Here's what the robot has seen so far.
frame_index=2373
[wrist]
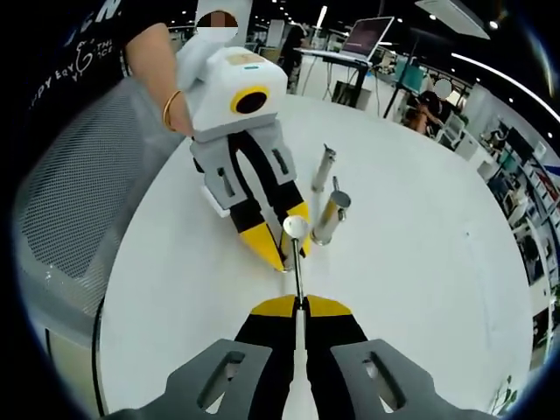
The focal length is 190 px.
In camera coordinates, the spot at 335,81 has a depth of 155 centimetres.
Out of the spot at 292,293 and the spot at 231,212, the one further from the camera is the spot at 292,293.
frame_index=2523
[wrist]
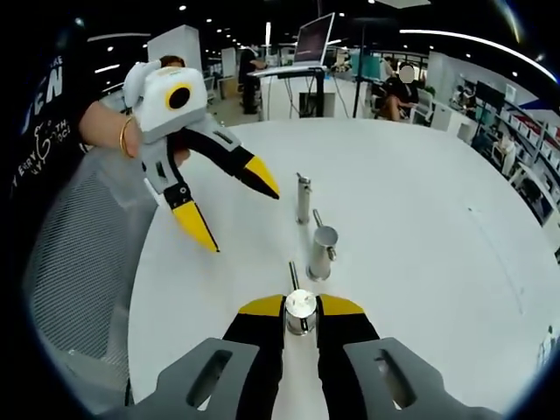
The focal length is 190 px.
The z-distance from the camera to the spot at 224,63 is 335 centimetres.
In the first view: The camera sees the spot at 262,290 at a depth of 16 centimetres.
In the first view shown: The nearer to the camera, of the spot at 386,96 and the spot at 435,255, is the spot at 435,255.
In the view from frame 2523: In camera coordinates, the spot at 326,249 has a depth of 14 centimetres.
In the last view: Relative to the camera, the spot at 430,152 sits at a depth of 41 centimetres.
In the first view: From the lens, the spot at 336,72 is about 146 centimetres away.
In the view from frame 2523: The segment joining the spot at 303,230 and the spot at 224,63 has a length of 526 centimetres.
